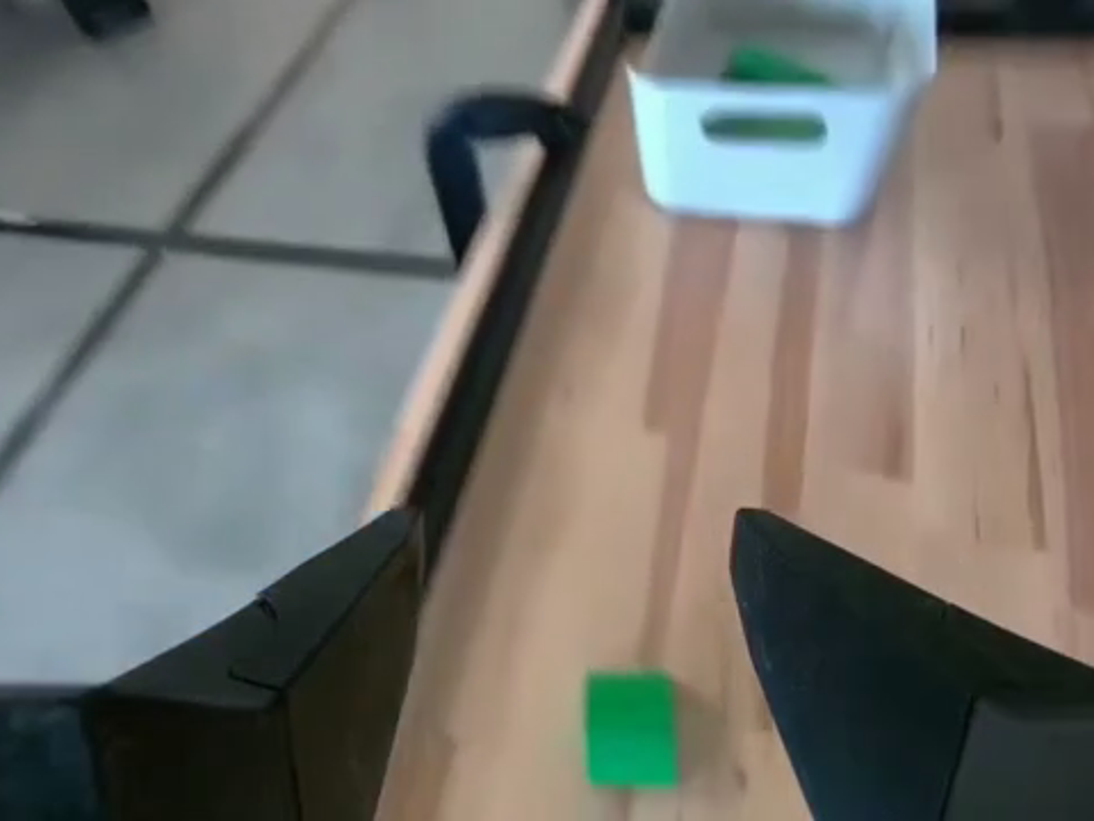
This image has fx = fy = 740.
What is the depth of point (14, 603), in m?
1.393
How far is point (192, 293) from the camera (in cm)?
184.7
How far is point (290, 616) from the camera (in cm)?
7.1
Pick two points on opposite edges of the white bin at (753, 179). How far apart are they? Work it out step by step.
Actual size ≈ 12.5 cm
Opposite edges: (634, 112), (908, 112)
Size in pixels = 908 - 634 = 274 px
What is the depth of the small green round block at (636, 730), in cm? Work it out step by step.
Actual size ≈ 3.0 cm
Opposite edges: (586, 730), (675, 730)
Size in pixels = 675 - 586 = 89 px
Depth = focal length × actual size / size in pixels = 740 × 3.0 / 89 = 24.9 cm
